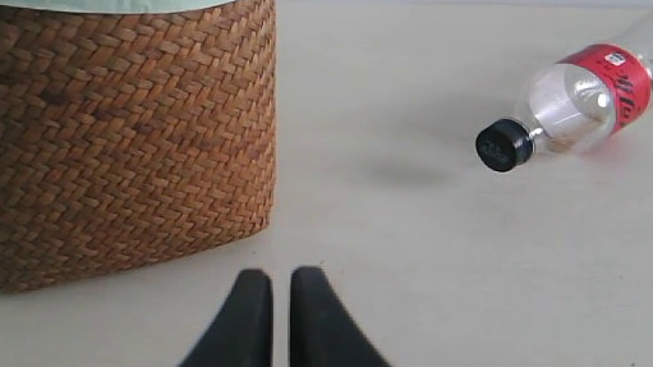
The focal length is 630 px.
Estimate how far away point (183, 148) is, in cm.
30.4
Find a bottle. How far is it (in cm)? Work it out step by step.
Location: (587, 96)
Edge pixels: (573, 55), (613, 134)
Span in the image = √((613 − 573)² + (134 − 55)²) = 89 px
Real span ≈ 5.8 cm
Distance = focal length × real span / span in the image = 630 × 5.8 / 89 = 41.1 cm
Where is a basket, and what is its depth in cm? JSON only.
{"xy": [81, 145], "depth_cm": 28.0}
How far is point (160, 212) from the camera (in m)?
0.325
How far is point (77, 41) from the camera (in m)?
0.247
